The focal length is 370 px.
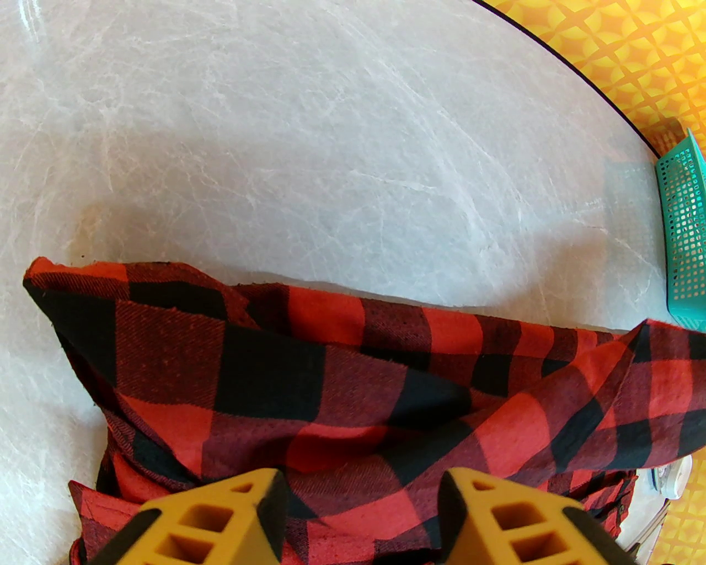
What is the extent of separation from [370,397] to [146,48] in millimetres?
224

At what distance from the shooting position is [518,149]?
0.26 metres

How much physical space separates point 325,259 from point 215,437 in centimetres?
10.0

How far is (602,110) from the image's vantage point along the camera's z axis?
360mm

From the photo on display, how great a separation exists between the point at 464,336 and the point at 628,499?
35.9cm

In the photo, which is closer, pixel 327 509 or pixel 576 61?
pixel 327 509

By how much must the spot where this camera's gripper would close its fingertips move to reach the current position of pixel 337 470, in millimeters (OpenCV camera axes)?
(-1, 30, 54)

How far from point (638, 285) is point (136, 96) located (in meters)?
0.52

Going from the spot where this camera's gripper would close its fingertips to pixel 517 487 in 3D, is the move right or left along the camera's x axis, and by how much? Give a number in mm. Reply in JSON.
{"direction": "right", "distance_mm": 44}

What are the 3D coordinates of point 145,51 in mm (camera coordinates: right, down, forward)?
(-119, -139, 147)

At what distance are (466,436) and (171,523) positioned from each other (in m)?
0.13

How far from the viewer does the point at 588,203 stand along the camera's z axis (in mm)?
302

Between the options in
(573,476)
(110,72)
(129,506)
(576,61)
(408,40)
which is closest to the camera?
(129,506)

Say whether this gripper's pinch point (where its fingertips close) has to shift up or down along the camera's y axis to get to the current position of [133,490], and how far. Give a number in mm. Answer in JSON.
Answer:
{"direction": "down", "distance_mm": 36}

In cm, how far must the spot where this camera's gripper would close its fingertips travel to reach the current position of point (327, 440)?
6.1

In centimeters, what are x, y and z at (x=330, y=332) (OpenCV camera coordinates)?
(-1.0, 1.9, 17.0)

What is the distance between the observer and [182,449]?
0.12 m

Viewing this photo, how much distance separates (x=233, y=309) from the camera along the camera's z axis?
0.14m

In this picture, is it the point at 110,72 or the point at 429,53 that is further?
the point at 429,53

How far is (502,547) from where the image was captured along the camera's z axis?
5.1 centimetres

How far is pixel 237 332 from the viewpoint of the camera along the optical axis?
0.412 feet

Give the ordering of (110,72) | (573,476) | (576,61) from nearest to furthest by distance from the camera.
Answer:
1. (110,72)
2. (573,476)
3. (576,61)

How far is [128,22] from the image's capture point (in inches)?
5.56

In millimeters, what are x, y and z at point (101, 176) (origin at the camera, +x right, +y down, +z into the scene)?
(-121, -56, 139)

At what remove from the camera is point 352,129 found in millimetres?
197

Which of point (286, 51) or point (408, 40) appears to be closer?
point (286, 51)

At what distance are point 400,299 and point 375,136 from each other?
0.314 feet
